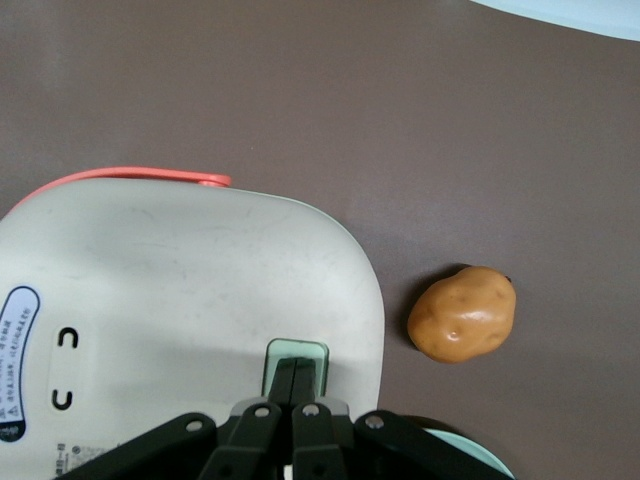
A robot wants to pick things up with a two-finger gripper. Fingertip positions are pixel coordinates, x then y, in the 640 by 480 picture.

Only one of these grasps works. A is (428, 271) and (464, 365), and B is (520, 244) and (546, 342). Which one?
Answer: A

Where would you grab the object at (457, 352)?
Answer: [[439, 266], [480, 359]]

